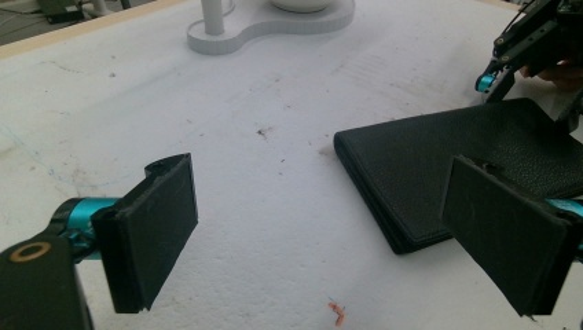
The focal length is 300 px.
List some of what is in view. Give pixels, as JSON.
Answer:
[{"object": "wallet", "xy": [469, 153]}]

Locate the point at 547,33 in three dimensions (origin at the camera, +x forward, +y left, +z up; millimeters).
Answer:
(248, -214, 110)

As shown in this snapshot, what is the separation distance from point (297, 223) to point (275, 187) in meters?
0.030

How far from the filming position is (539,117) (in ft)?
0.796

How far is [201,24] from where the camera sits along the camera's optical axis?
327 millimetres

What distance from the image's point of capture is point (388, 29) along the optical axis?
387 mm

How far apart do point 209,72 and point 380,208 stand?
20.6cm

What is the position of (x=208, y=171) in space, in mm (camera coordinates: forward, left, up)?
(203, 57, -4)

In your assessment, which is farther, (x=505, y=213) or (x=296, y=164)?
(x=296, y=164)

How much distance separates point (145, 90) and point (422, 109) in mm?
248

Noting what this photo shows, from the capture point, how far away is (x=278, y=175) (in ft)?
0.675

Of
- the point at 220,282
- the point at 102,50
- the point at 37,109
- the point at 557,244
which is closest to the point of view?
the point at 557,244

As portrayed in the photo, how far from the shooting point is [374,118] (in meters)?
0.257

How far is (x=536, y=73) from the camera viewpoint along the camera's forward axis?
27.7 cm

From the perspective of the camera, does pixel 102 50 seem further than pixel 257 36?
No

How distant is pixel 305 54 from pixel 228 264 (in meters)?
0.245

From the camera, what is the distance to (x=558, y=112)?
0.288 m

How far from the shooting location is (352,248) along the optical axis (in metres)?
0.173
